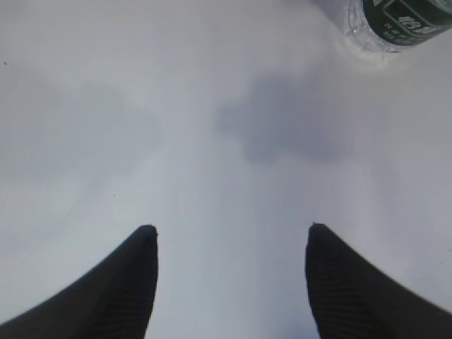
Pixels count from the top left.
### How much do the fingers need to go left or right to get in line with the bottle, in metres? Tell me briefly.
Roughly 0.10 metres to the right for the bottle.

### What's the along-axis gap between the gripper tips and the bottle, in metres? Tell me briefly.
Something like 0.14 metres.

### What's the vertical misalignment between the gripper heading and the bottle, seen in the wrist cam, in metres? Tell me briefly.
0.07 metres up in the wrist view.

